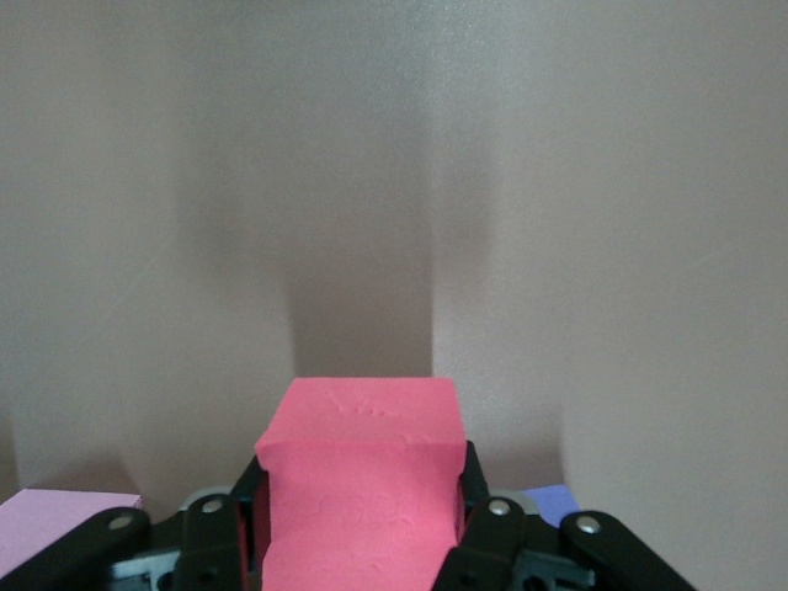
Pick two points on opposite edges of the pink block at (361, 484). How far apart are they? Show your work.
Actual span ≈ 5.1 cm
Opposite edges: (271, 484), (457, 484)
Span in pixels = 457 − 271 = 186 px
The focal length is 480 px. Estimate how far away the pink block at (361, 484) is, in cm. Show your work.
Distance = focal length × actual span ÷ span in pixels = 480 × 5.1 ÷ 186 = 13.2 cm
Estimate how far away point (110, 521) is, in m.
0.11
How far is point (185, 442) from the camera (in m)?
0.24
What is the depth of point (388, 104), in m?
0.22
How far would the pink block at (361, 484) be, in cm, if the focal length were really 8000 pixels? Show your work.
Distance = focal length × actual span ÷ span in pixels = 8000 × 5.1 ÷ 186 = 219.4 cm
